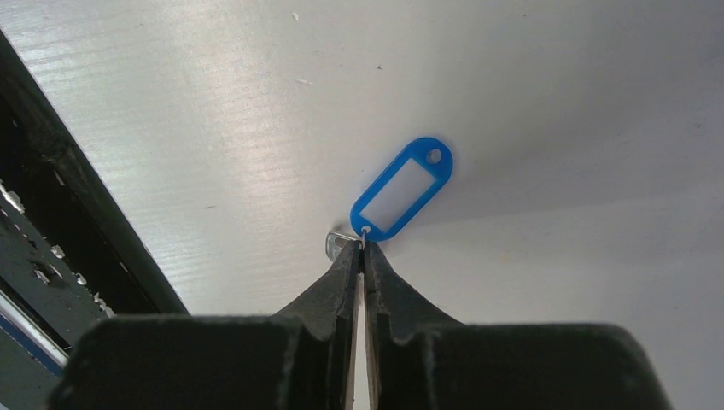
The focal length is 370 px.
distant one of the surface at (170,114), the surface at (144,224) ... surface at (144,224)
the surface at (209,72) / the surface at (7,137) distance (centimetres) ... 10
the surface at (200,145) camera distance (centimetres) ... 14
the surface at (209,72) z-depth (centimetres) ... 13
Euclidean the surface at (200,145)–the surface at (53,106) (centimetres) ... 5
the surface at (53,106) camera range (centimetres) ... 14
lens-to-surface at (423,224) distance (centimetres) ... 16
